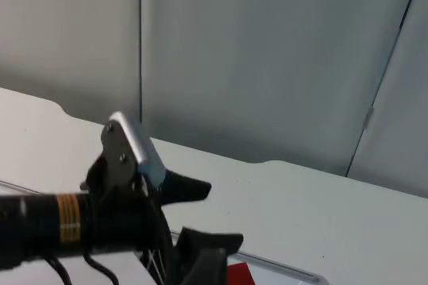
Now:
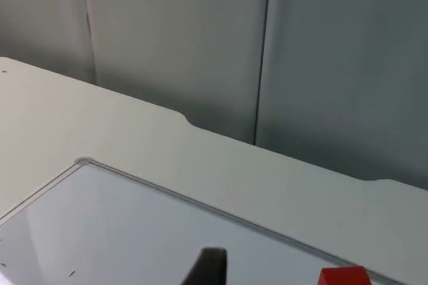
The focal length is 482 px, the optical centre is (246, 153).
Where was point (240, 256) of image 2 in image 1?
[126, 258]
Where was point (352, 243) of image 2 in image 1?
[241, 230]
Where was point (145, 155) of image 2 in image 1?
[15, 155]
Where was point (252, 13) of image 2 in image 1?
out of view
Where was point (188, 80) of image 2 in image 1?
[61, 67]
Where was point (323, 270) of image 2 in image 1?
hidden
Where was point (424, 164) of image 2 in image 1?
[307, 143]
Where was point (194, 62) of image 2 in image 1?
[66, 47]
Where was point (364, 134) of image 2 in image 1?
[250, 117]
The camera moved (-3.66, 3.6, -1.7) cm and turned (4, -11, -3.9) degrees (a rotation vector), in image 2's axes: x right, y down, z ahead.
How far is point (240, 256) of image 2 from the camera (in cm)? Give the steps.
In image 1: (126, 258)
Lens distortion: small
Corrected for the turn = (126, 258) rotated by (-4, 11, 3.9) degrees = (212, 285)
Parallax in y = 285 - 256 = 29 px
Pixels from centre = 285 - 153 = 132 px
Depth = (focal length * move down - pixels from centre * move ahead) / parallax = (482 * 3.6 - 132 * (-1.7)) / 29 = (1735.2 - (-224.4)) / 29 = 1959.6 / 29 = 67.6 cm
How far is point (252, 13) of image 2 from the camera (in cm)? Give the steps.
In image 1: out of view, so can't triangulate
Depth by eye ~ 83.5 cm
